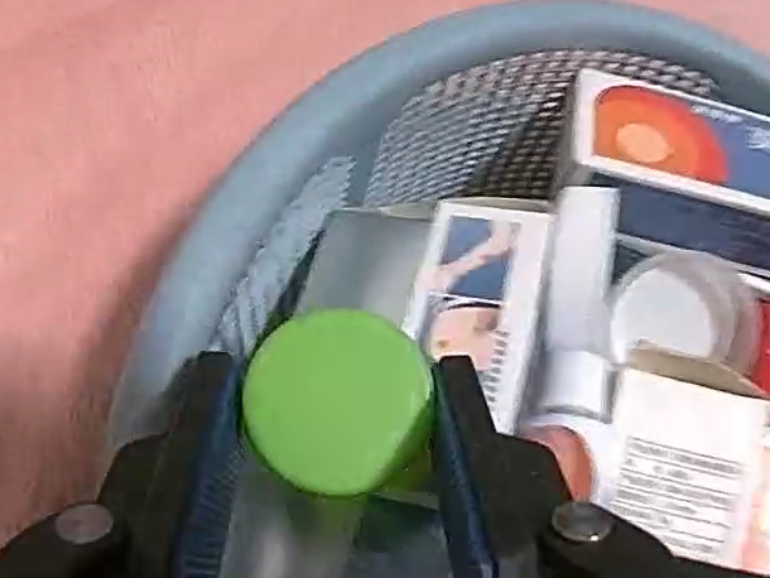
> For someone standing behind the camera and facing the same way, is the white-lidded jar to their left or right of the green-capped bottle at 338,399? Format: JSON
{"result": "right"}
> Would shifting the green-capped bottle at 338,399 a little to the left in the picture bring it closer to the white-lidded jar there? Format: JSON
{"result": "no"}
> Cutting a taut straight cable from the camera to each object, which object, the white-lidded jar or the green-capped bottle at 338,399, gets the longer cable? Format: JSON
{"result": "the white-lidded jar"}
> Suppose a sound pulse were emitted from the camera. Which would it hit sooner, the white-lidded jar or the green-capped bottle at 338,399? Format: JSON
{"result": "the green-capped bottle"}
